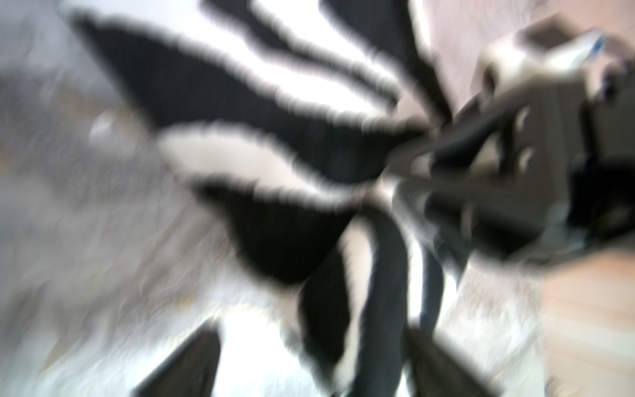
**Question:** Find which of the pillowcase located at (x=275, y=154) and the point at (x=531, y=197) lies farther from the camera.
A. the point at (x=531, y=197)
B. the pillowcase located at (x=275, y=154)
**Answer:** B

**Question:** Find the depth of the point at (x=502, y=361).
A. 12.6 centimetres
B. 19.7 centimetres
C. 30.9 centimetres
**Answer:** C

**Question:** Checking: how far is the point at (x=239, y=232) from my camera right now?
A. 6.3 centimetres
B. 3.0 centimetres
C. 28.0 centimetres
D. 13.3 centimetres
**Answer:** D

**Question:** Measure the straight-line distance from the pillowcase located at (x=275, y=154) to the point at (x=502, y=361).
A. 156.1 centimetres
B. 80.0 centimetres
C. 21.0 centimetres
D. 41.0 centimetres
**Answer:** D

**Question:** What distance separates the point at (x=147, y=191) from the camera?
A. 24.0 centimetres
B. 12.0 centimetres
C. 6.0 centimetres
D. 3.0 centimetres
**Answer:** B

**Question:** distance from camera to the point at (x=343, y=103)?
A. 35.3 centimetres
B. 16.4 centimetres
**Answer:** B

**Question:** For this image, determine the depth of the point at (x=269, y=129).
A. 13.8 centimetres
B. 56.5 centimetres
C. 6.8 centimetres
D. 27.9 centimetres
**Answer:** A

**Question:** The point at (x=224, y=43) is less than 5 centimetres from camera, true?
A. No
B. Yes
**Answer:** A

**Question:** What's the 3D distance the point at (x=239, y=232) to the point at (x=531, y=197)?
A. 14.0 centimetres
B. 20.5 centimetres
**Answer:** A

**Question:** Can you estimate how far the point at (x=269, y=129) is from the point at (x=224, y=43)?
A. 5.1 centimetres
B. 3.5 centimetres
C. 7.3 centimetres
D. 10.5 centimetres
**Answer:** A

